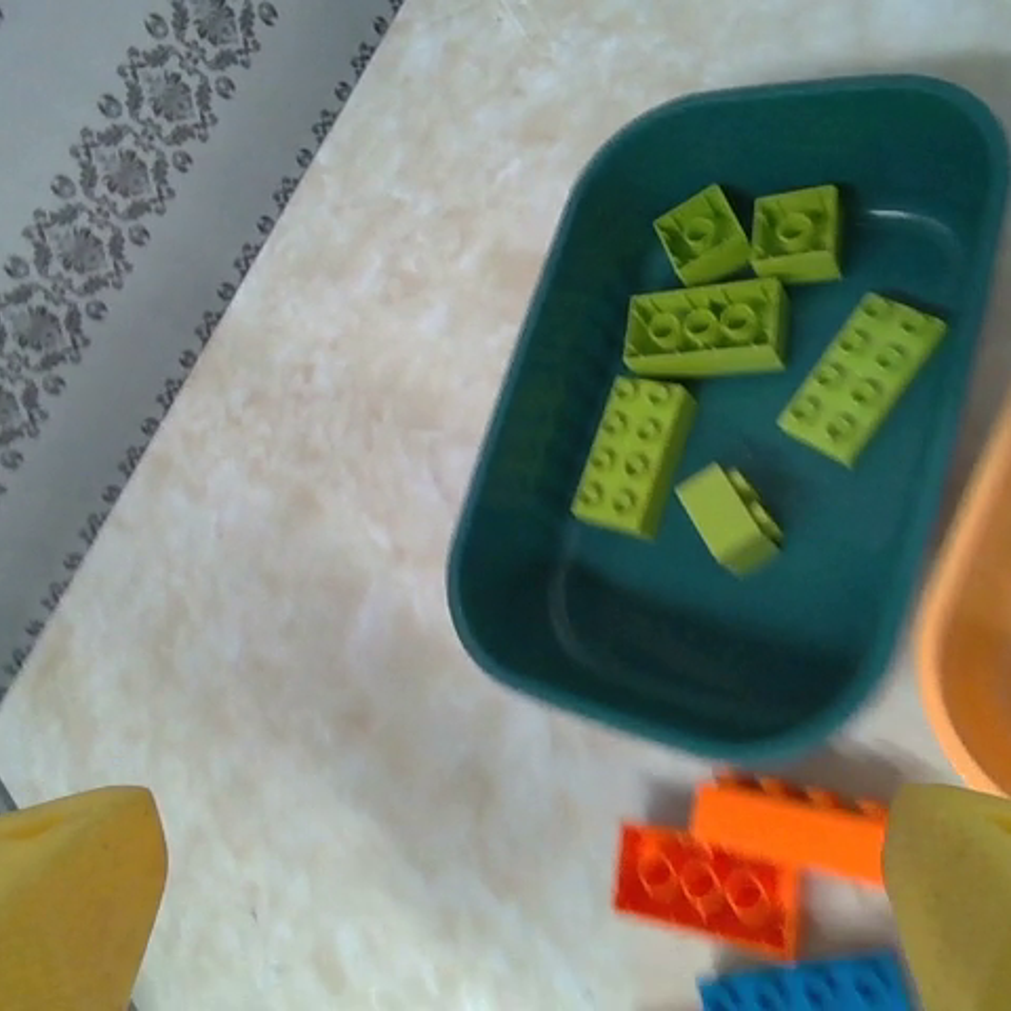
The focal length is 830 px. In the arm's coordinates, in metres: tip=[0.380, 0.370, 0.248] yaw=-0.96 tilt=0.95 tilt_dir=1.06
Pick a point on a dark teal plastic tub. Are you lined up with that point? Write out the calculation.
Dark teal plastic tub: at (729, 653)
Spot straight below the gripper: (855, 831)
Error right in the image ≈ -0.042 m
Error up in the image ≈ 0.066 m
Image right, in the arm's axes = (cos(yaw), sin(yaw)) = (cos(-0.96), sin(-0.96)) = (0.574, -0.819)
Image up, in the arm's axes = (-sin(yaw), cos(yaw)) = (0.819, 0.574)
Move = error right × image right + error up × image up = -0.042 × (0.574, -0.819) + 0.066 × (0.819, 0.574) = (0.030, 0.072) m
New position = tip + move = (0.380, 0.370) + (0.030, 0.072) = (0.410, 0.442) m
Length of the move = √(0.030² + 0.072²) = 0.078 m
Lined up (within 0.02 m)? 0.078 ≥ 0.02, so no
